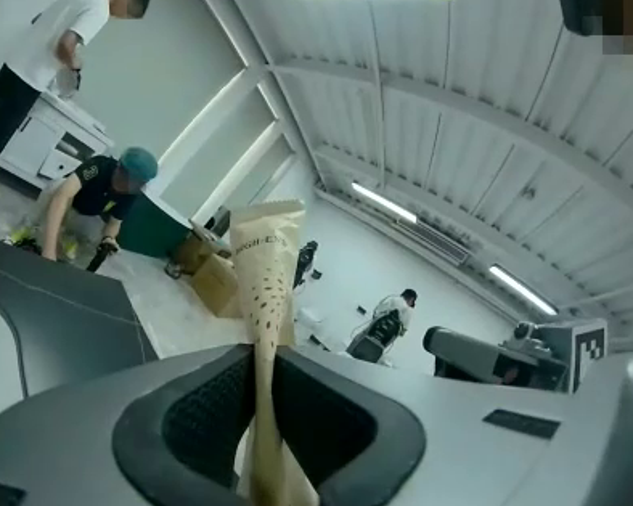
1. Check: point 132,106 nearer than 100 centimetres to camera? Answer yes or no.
no
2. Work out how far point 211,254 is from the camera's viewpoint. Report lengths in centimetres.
276.9
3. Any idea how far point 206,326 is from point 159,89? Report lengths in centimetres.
272.0
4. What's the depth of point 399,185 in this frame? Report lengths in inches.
147.8
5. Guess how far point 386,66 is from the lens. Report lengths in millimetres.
2027
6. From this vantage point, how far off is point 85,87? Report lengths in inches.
52.8
